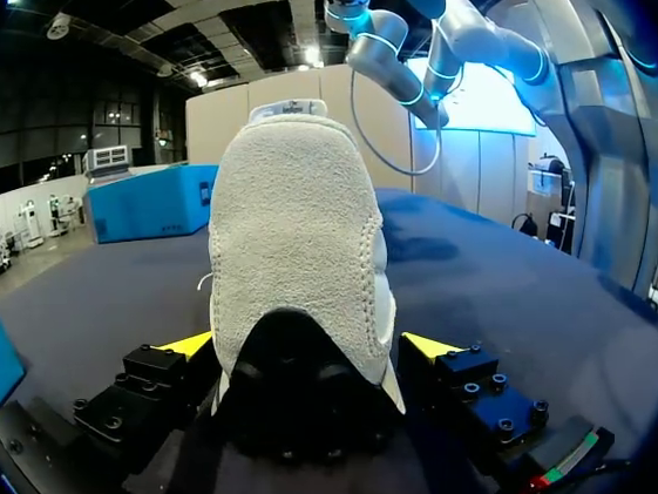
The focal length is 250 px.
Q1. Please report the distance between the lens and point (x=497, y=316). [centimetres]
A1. 16 cm

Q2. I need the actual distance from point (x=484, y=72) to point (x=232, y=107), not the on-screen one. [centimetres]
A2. 243 cm

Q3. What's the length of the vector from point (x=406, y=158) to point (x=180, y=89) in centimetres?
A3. 677 cm

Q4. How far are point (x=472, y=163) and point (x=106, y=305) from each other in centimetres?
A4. 270 cm

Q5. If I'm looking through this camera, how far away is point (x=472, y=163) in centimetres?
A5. 209 cm

